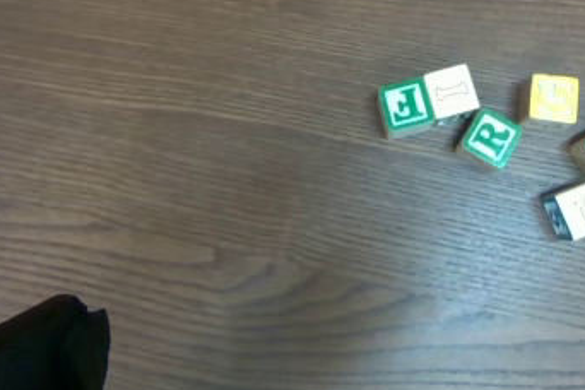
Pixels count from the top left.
Left of the end effector or right of it, where's the yellow cube at (x=549, y=96)? Confirmed: right.
